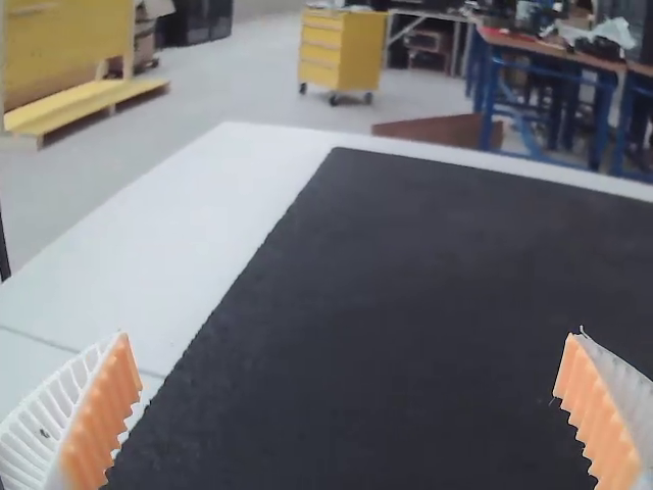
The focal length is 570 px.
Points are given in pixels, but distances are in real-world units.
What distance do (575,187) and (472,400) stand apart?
24.91 inches

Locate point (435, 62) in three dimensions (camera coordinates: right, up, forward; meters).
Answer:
(1.045, 2.403, 6.638)

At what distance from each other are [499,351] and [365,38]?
4.331 meters

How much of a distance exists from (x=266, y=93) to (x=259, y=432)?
4.890 m

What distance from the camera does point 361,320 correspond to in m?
0.495

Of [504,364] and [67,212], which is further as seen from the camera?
[67,212]

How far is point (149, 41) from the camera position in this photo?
18.342 ft

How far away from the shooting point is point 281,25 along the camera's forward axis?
8544 millimetres

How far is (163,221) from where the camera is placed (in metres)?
0.647

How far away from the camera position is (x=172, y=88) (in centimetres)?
501.7

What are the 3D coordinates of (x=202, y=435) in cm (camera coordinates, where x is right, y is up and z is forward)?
(-10.0, -12.1, 34.9)

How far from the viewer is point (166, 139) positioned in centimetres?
351.3

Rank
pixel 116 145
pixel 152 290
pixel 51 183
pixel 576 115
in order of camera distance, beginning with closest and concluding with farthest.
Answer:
pixel 152 290
pixel 51 183
pixel 116 145
pixel 576 115

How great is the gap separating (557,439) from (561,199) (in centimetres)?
55.8

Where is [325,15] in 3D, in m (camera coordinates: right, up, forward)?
(-0.214, 1.996, 4.331)

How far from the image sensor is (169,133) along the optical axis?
3665mm

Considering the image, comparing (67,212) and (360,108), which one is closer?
(67,212)

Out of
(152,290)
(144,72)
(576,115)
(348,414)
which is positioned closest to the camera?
(348,414)

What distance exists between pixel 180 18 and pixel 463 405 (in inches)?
297.18

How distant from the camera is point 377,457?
0.348 metres

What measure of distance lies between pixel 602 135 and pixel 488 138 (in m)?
0.681

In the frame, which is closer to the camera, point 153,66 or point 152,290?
point 152,290

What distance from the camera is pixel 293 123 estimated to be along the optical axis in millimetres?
4051
